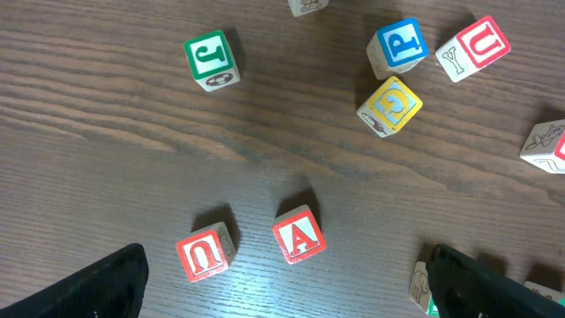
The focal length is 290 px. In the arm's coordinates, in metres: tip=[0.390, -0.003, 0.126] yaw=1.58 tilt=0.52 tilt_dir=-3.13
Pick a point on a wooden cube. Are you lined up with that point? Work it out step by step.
Wooden cube: at (297, 238)
Spot straight below the gripper: (283, 216)
Error right in the picture ≈ 0.010 m
Error up in the picture ≈ -0.014 m
Picture right, in the arm's axes = (cos(yaw), sin(yaw)) = (cos(1.58), sin(1.58)) = (-0.009, 1.000)
Picture up, in the arm's axes = (-sin(yaw), cos(yaw)) = (-1.000, -0.009)
Move = error right × picture right + error up × picture up = 0.010 × (-0.009, 1.000) + (-0.014) × (-1.000, -0.009) = (0.014, 0.010) m
New position = tip + move = (0.390, -0.003) + (0.014, 0.010) = (0.404, 0.007) m
Length of the move = √(0.014² + 0.010²) = 0.017 m
Lined up (within 0.02 m)? 0.017 < 0.02, so yes
